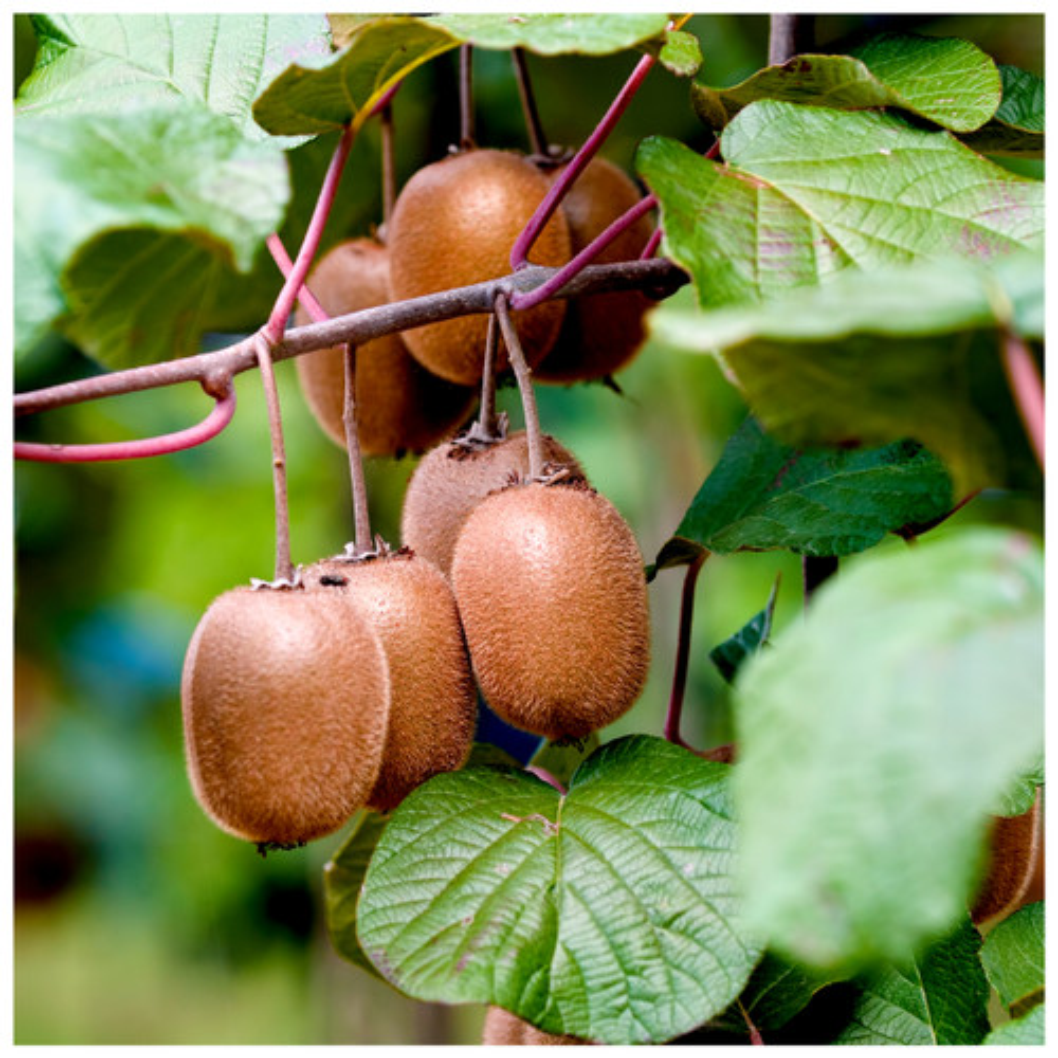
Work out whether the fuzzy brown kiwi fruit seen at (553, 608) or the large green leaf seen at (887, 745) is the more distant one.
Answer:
The fuzzy brown kiwi fruit sits farther back.
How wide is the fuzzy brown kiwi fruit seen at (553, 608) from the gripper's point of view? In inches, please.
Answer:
Roughly 1.9 inches.
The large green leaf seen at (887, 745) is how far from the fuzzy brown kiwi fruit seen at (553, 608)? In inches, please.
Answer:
Roughly 6.4 inches in a straight line.
